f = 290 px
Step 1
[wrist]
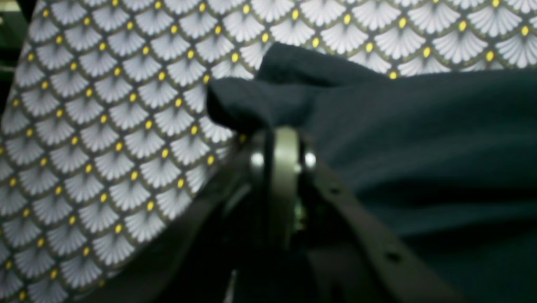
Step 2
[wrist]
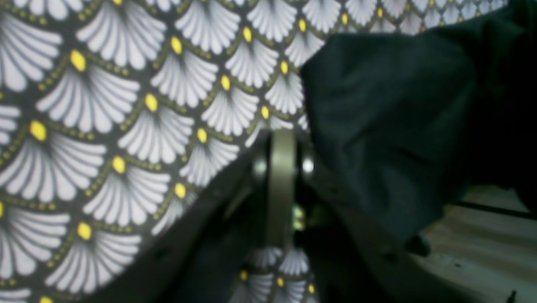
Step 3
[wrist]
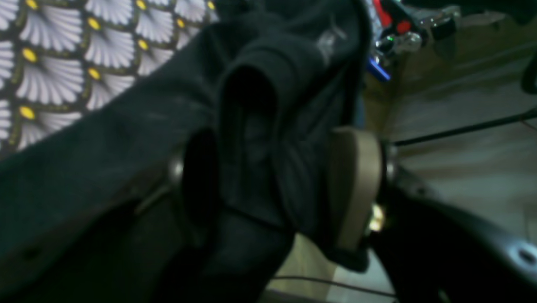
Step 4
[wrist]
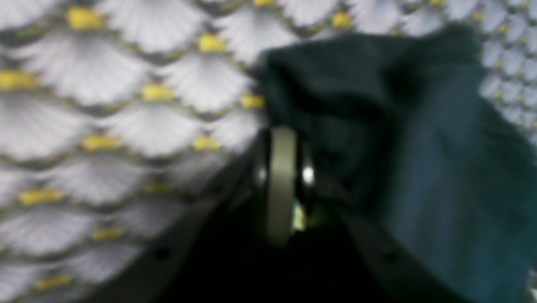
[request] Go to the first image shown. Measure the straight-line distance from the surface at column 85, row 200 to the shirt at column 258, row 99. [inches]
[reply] 6.1 inches or so.
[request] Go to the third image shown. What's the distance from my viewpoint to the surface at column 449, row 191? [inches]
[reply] Its depth is about 73.4 inches.
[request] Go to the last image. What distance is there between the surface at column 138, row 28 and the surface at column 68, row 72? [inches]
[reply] Straight line: 1.0 inches.
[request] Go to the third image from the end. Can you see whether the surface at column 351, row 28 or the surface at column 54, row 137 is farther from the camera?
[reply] My answer is the surface at column 351, row 28.
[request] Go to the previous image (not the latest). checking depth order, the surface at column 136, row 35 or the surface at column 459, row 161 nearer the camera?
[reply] The closer one is the surface at column 136, row 35.
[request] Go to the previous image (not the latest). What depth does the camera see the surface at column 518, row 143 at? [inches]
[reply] About 67.7 inches from the camera.
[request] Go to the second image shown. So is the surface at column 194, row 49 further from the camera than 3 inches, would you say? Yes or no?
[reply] Yes.
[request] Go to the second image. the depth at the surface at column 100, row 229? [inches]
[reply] 4.4 inches or so.
